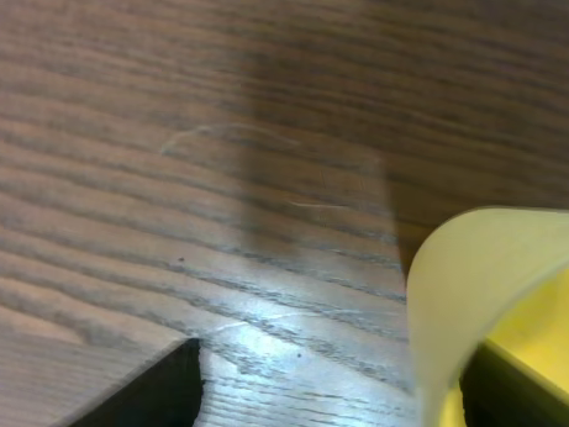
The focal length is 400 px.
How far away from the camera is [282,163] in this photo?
145 millimetres

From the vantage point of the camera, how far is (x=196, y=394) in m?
0.095

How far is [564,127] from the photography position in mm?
132

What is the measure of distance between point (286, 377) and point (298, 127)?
0.095 metres

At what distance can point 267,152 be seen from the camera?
0.475ft

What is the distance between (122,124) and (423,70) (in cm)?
10.9

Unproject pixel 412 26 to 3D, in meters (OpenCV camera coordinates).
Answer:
(0.044, -0.064, 0.134)

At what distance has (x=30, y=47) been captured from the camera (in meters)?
0.150

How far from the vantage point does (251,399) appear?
0.521 ft

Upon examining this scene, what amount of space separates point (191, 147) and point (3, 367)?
0.385 feet

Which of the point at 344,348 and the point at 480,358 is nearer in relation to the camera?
the point at 480,358

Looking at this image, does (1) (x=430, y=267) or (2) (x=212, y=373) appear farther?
(2) (x=212, y=373)

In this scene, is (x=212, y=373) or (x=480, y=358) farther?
(x=212, y=373)

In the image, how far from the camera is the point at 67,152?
0.154 meters

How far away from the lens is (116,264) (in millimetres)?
157

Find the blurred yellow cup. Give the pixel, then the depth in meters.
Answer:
(567, 302), 0.131 meters

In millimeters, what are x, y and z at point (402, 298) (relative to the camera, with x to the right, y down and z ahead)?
(45, 32, 147)

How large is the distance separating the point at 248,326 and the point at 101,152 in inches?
3.30
